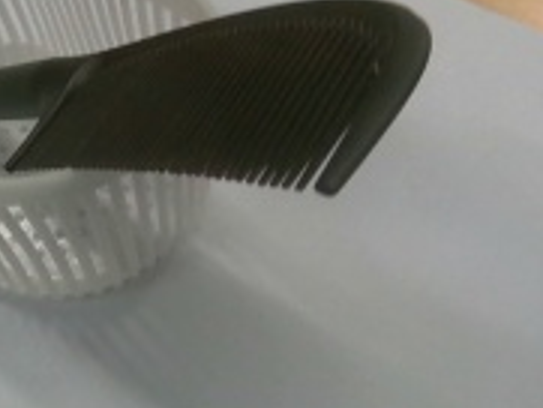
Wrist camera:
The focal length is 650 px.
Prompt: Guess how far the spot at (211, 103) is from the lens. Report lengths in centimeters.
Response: Somewhere near 13.0 centimeters.

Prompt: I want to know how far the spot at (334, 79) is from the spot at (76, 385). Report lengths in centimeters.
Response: approx 15.0 centimeters

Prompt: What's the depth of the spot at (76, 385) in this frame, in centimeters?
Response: I'd say 21.4 centimeters.

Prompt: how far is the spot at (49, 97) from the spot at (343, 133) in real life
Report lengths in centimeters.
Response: 10.9 centimeters or so.

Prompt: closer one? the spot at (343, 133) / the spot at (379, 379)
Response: I'd say the spot at (343, 133).

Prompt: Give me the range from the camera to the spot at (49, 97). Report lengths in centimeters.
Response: Close to 18.1 centimeters.

